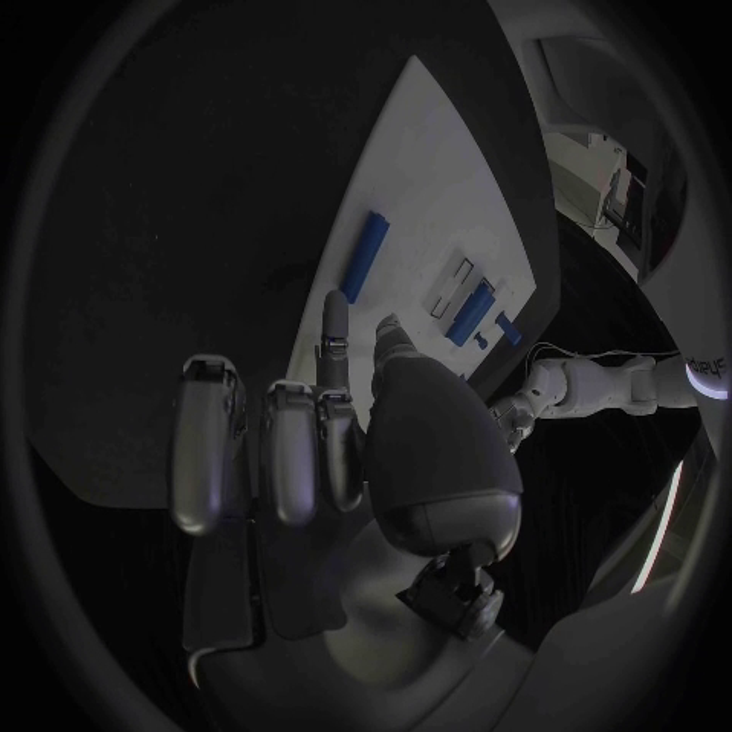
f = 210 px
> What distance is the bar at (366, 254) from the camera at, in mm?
Roughly 123 millimeters.
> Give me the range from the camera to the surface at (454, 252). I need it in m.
0.17 meters, roughly.
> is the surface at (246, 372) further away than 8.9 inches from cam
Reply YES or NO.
NO
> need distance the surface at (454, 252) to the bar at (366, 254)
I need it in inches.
Straight line: 4 inches.
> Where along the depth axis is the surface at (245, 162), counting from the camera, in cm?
Roughly 7 centimeters from the viewpoint.
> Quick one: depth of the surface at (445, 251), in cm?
Its depth is about 17 centimeters.
